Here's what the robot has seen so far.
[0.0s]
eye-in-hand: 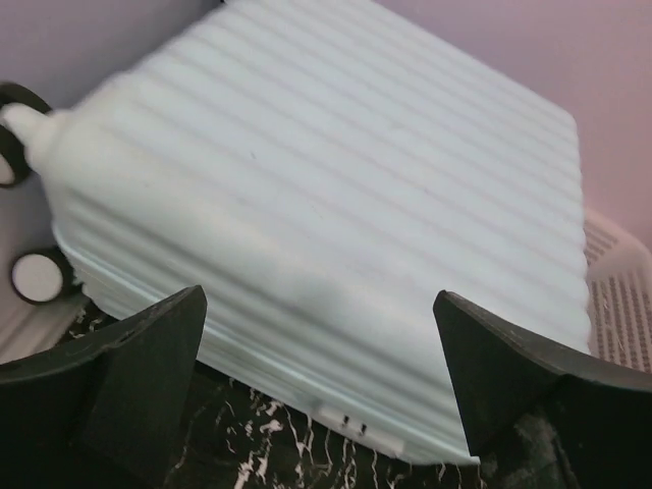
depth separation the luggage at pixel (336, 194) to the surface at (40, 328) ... 0.11 m
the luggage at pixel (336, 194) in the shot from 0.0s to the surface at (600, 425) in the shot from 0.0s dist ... 0.22 m
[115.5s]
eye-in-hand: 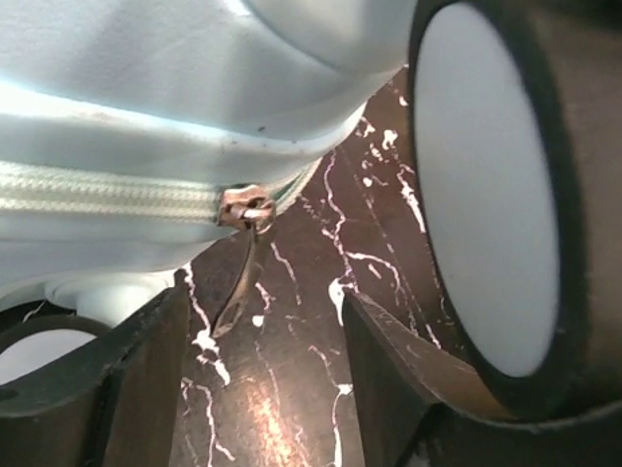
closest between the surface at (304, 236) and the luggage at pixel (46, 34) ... the luggage at pixel (46, 34)
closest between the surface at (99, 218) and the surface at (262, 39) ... the surface at (262, 39)
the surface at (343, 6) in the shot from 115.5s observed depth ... 0.07 m
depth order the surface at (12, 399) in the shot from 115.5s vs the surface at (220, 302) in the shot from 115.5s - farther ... the surface at (220, 302) in the shot from 115.5s
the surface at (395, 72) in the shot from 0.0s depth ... 0.37 m
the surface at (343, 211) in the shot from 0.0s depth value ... 0.26 m
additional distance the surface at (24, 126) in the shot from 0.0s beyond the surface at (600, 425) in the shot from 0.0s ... 0.17 m
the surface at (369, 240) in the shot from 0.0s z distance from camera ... 0.26 m
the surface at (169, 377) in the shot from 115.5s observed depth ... 0.11 m
